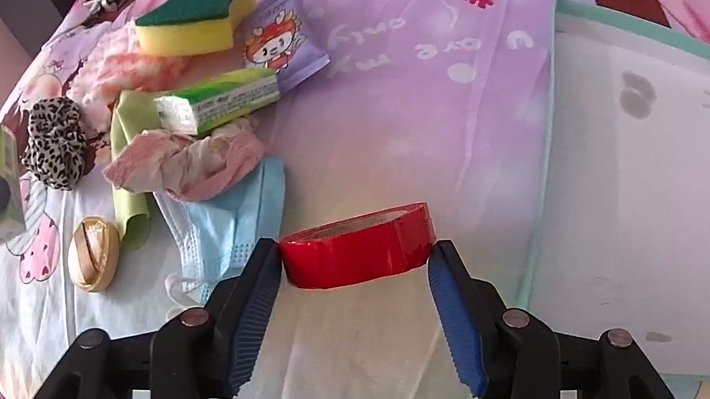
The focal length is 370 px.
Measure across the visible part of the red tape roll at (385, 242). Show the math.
Real size: about 4.8 cm
Edges: (285, 268), (433, 231)
Apparent size = sqrt((433 - 285)^2 + (268 - 231)^2) = 153 px
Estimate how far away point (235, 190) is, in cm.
17.8
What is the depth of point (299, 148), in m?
0.215
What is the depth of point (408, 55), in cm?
24.3
